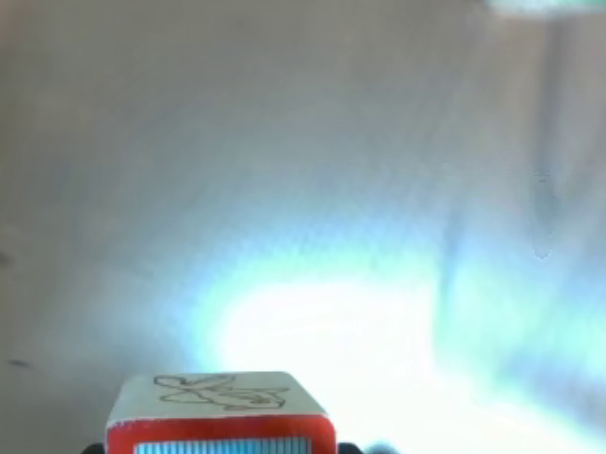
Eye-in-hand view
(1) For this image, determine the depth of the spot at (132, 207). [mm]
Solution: 206
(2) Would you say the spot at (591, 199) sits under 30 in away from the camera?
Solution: yes
